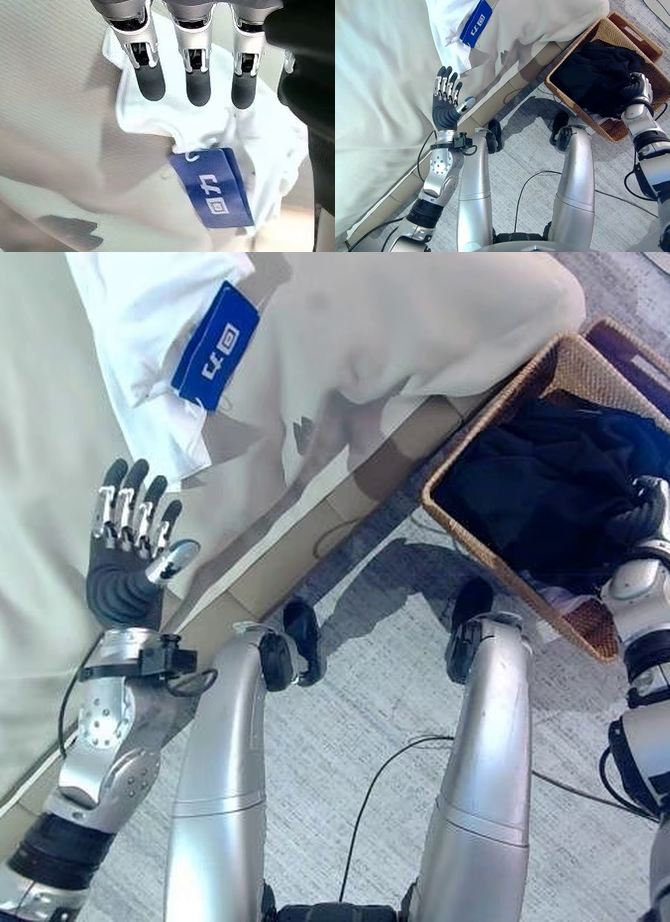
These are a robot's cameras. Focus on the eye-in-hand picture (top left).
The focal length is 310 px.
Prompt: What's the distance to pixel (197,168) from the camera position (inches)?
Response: 9.8 inches.

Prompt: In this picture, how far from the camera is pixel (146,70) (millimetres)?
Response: 149 millimetres.

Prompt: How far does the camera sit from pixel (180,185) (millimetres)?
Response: 264 millimetres.

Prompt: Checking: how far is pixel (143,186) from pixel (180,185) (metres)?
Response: 0.031 metres.

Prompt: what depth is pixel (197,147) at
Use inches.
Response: 9.3 inches.

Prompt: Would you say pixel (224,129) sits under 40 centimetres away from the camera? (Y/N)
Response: Y.

